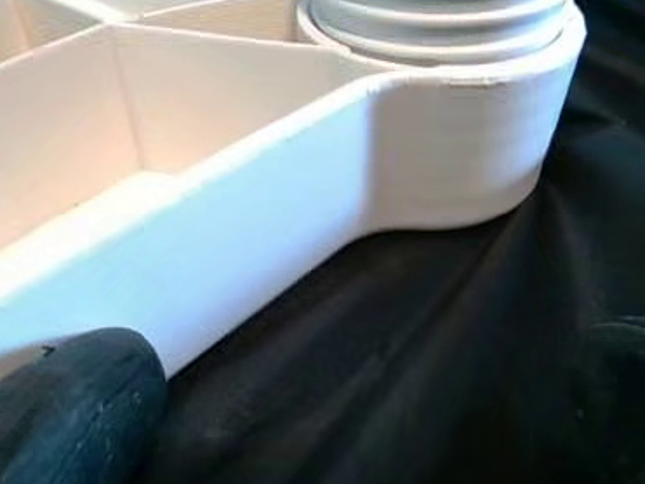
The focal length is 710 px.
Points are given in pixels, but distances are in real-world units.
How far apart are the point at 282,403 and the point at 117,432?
3.5cm

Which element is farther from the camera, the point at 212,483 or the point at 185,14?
the point at 185,14

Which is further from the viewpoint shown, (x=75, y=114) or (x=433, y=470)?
(x=75, y=114)

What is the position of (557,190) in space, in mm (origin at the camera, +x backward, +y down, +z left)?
(-152, -11, -50)

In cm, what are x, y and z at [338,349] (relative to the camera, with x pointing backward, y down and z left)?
(-11.7, 1.8, -0.3)

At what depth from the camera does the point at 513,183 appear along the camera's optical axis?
14.0cm

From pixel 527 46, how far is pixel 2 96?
3.86 inches

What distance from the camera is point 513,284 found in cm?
12.9

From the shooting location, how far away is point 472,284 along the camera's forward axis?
0.128 meters

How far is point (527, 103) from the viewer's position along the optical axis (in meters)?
0.127

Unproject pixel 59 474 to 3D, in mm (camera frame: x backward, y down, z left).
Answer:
(-65, 22, 25)

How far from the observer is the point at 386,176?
0.133m

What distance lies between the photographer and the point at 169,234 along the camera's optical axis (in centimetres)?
9.6

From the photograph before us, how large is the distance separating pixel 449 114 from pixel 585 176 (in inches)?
1.80

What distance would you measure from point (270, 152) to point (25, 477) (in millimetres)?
58

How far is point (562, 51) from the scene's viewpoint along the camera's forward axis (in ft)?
0.422

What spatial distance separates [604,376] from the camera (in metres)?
0.087

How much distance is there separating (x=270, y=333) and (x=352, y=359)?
15 mm

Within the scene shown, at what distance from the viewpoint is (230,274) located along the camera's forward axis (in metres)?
0.108

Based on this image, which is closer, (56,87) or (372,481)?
(372,481)
